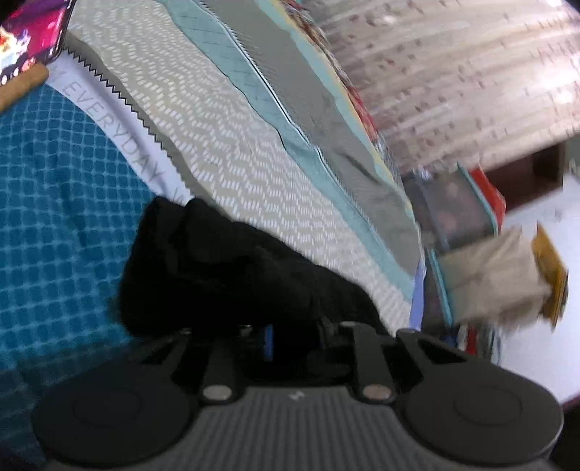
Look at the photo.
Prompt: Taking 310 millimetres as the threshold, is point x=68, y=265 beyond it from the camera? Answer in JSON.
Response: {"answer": false}

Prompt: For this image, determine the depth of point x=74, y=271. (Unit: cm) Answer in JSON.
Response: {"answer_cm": 13.4}

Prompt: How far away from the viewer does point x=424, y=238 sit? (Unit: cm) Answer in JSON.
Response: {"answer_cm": 125.9}

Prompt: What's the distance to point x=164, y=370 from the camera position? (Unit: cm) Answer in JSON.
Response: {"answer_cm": 6.4}

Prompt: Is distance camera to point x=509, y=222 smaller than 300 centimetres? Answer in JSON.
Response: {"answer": true}

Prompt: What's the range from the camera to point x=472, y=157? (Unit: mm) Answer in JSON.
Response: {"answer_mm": 1466}

